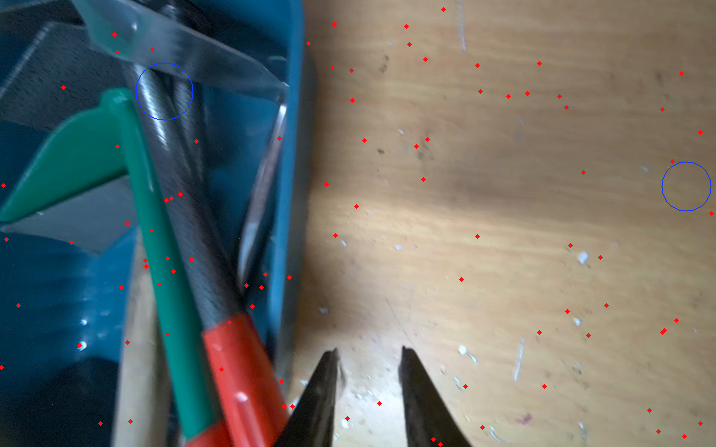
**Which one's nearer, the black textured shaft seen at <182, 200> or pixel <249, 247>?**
The black textured shaft seen at <182, 200>

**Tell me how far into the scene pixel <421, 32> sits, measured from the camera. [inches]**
8.3 in

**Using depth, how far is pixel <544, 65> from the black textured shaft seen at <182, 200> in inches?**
10.6 in

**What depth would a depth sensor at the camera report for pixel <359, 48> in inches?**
8.6 in

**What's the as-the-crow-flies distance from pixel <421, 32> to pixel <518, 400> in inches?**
11.3 in

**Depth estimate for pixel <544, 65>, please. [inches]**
7.7 in

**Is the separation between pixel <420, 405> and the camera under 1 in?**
No

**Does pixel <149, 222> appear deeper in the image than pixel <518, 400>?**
No

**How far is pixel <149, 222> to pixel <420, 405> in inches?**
6.3 in

